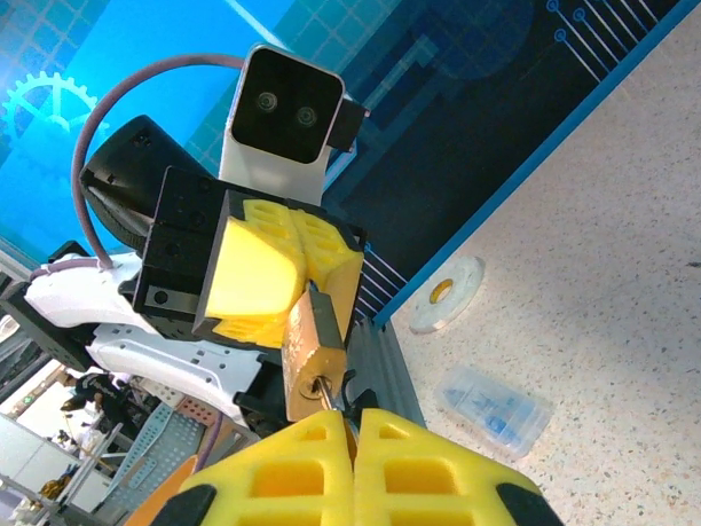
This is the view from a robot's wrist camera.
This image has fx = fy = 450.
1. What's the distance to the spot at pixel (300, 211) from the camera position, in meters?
0.186 m.
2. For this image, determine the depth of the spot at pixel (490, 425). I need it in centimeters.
34.8 cm.
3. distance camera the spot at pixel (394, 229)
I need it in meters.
0.738 m.
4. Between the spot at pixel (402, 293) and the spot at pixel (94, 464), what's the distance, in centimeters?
350.1 cm.
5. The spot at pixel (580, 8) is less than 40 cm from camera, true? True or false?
False.
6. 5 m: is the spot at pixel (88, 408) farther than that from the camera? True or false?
False.
